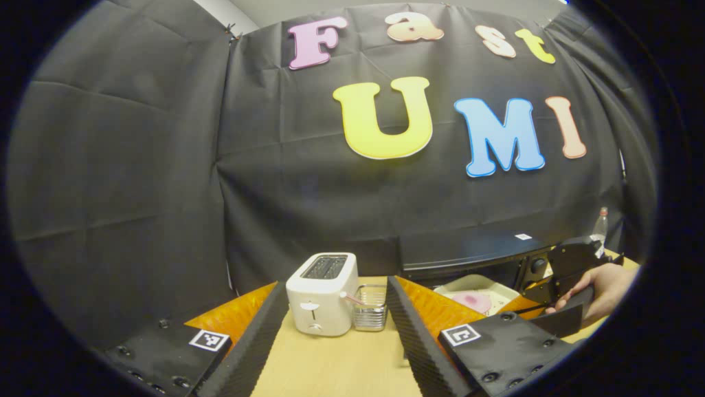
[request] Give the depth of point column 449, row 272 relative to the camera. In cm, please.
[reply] 38.3 cm.
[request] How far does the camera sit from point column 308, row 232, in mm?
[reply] 766 mm.
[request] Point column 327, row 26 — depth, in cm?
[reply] 76.5 cm.
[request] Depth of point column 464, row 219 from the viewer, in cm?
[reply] 68.6 cm.
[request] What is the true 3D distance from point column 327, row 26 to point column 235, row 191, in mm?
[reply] 1005 mm.
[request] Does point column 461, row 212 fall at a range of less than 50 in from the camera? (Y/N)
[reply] Y.
